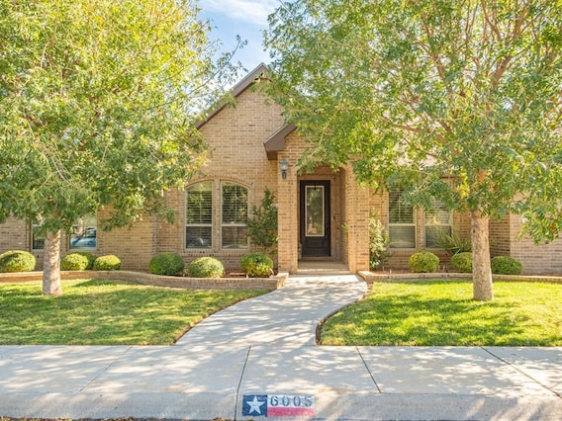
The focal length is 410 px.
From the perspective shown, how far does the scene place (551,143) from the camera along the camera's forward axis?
521cm

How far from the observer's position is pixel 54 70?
6.88 m

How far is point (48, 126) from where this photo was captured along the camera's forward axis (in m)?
6.58

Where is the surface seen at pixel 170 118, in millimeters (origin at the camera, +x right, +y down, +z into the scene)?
(-2078, -1741, 7724)

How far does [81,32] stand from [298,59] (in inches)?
156

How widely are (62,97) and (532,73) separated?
6.90 metres

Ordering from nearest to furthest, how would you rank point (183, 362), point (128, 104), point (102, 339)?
point (183, 362), point (102, 339), point (128, 104)

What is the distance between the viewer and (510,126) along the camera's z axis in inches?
216

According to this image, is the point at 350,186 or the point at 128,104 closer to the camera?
the point at 128,104

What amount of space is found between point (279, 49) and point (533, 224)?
18.8 feet

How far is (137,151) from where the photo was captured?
21.6ft

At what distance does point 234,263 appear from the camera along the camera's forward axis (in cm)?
1322

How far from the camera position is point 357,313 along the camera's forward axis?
7469 millimetres

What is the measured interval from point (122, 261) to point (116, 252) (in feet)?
1.14

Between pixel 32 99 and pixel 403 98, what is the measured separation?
6.42 meters

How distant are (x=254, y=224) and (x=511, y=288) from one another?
6984 millimetres

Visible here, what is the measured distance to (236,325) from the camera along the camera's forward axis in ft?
22.5

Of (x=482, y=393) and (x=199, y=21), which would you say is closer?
(x=482, y=393)

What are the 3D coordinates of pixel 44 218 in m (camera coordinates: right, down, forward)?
(-3.81, 0.14, 6.54)

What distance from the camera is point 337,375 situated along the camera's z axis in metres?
4.66

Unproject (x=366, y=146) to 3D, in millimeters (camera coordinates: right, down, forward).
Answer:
(1804, -1347, 8783)

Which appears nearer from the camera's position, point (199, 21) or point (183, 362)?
point (183, 362)

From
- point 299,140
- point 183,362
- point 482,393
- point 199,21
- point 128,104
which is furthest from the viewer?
point 299,140
